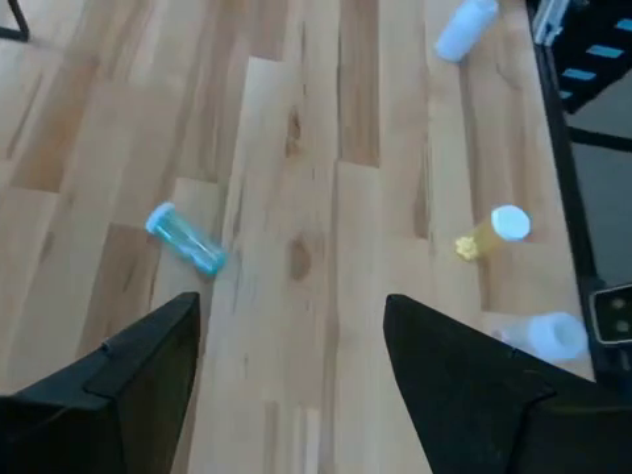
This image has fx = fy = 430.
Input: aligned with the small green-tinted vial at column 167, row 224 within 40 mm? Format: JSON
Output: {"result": false}
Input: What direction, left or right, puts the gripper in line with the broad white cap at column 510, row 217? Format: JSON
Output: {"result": "right"}
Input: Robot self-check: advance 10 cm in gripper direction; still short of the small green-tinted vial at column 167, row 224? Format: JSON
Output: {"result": true}
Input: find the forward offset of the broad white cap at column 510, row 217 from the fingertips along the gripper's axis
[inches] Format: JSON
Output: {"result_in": 8.2}
